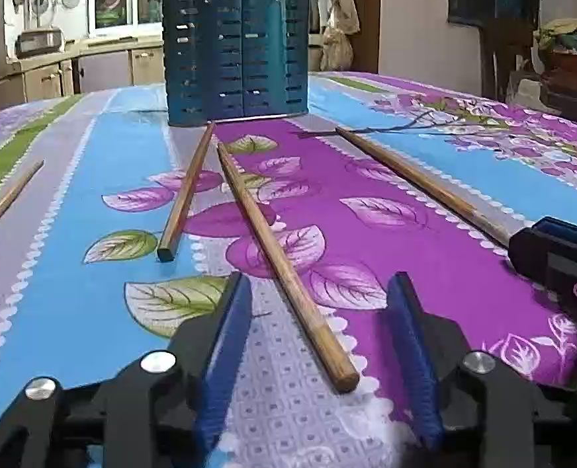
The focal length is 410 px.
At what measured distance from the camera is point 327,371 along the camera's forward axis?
0.105m

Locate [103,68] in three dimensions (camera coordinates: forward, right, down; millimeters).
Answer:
(2557, -1369, -1158)

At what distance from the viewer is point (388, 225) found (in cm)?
18.2

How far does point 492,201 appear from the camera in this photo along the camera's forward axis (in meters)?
0.202

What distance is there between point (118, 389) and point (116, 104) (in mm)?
521

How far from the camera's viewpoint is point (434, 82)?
5.170 ft

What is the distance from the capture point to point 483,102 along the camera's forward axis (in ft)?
1.478

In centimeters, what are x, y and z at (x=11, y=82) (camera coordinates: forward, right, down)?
(124.0, -110.3, -54.9)

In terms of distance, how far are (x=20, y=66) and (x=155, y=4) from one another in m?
2.192

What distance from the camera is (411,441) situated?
0.083 meters

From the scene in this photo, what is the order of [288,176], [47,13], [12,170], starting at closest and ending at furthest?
1. [288,176]
2. [12,170]
3. [47,13]

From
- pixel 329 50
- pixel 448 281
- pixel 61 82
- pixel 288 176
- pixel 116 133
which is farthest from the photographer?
pixel 61 82

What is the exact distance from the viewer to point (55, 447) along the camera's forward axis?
6.0 cm

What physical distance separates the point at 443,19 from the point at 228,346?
177.2 cm

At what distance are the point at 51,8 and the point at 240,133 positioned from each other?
3346mm

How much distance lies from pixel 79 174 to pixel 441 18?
166.8cm

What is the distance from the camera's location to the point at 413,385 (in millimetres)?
85

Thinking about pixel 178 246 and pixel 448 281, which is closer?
pixel 448 281

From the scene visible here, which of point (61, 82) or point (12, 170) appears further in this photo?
point (61, 82)

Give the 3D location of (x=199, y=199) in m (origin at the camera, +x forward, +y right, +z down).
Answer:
(0.214, -0.048, -0.018)

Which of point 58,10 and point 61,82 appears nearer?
point 61,82

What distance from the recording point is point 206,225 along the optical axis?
0.187 m

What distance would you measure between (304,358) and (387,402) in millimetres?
27
